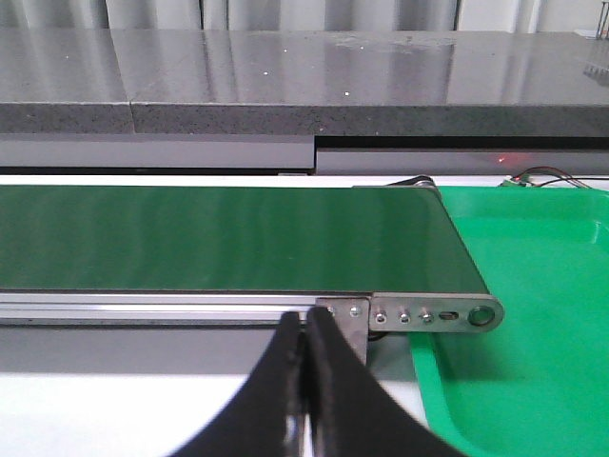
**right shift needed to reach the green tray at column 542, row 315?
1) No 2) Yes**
2

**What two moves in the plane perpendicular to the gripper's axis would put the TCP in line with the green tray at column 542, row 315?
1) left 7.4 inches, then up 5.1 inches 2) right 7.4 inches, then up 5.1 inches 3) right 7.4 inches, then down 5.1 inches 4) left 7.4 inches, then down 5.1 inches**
3

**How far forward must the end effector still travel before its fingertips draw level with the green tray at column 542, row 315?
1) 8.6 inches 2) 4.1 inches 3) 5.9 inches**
1

